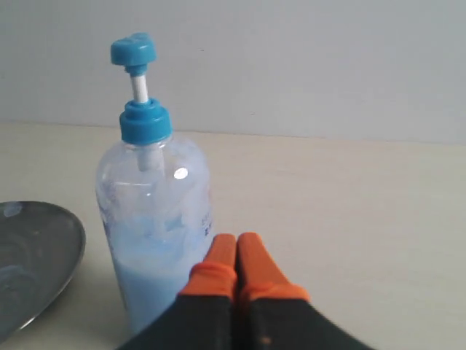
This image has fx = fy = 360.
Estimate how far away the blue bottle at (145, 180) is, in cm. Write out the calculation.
True span ≈ 8.2 cm
Opposite edges: (96, 194), (206, 165)
Span in pixels = √((206 - 96)² + (194 - 165)²) = 114 px
Distance from the camera = focal length × true span / span in pixels = 360 × 8.2 / 114 = 25.9 cm
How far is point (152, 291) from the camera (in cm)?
28.6
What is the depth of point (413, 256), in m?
0.420
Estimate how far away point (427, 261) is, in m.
0.413
